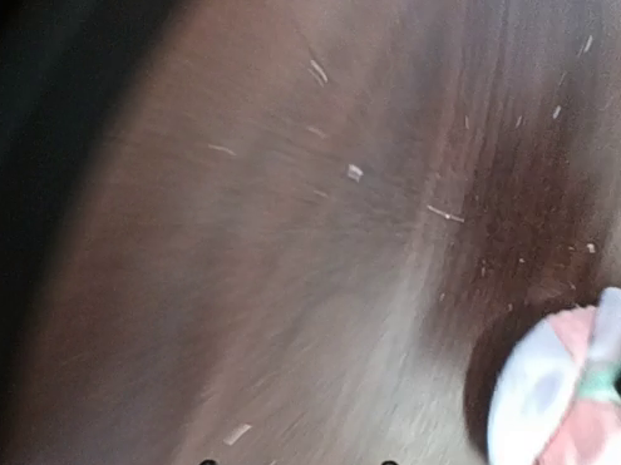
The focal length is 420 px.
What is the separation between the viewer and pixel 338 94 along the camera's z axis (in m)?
0.196

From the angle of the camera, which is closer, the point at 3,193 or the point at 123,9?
the point at 3,193

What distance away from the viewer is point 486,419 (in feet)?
0.610

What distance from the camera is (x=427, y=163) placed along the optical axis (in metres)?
0.196

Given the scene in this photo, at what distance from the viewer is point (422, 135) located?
0.647ft

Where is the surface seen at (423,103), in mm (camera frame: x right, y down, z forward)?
(56, -64, 199)

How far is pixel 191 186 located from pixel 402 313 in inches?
4.42

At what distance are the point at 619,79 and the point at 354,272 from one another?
0.719 ft

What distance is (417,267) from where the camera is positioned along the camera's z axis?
0.191 metres

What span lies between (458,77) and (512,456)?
199 mm

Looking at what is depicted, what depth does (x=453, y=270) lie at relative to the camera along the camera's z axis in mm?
192

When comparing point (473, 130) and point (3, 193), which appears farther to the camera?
point (473, 130)

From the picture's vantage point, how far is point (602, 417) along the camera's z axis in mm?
154

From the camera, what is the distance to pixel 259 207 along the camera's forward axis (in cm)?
18.8

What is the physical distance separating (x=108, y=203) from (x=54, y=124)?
1.88 inches

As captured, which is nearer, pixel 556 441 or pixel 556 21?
pixel 556 441

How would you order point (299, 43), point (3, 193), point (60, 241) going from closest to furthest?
1. point (3, 193)
2. point (60, 241)
3. point (299, 43)

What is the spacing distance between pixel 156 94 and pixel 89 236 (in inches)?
2.96

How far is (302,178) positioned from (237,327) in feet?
0.239

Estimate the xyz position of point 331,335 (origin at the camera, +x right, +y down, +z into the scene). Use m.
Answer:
(0.010, 0.046, 0.185)

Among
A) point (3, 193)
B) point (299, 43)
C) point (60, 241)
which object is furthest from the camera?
point (299, 43)

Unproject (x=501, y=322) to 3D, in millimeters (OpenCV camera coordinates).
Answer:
(95, 43, 191)

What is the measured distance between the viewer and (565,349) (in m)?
0.186
